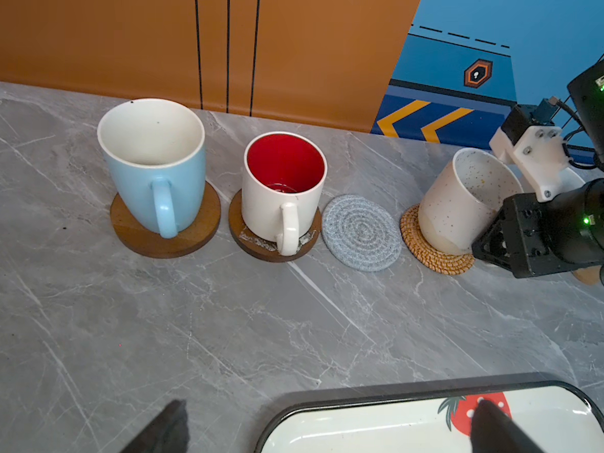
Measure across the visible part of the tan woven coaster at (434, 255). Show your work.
Real span ~ 10.3 cm
Edges: (401, 216), (461, 273)
Span in the image = sqrt((461 - 401)**2 + (273 - 216)**2) = 83 px
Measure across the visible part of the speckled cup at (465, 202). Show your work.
Real span ~ 7.3 cm
Edges: (437, 178), (490, 223)
Span in the image = sqrt((490 - 437)**2 + (223 - 178)**2) = 70 px
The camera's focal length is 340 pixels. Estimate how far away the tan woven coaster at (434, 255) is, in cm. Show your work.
Depth = focal length * real span / span in the image = 340 * 10.3 / 83 = 42.2 cm
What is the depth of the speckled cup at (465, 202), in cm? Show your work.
Depth = focal length * real span / span in the image = 340 * 7.3 / 70 = 35.5 cm
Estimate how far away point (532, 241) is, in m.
0.290
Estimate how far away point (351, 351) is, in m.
0.347
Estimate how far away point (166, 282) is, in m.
0.341
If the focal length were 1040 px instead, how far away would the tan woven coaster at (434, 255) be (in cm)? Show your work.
Depth = focal length * real span / span in the image = 1040 * 10.3 / 83 = 129.1 cm
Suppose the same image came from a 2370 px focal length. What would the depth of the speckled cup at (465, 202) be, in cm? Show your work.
Depth = focal length * real span / span in the image = 2370 * 7.3 / 70 = 247.2 cm
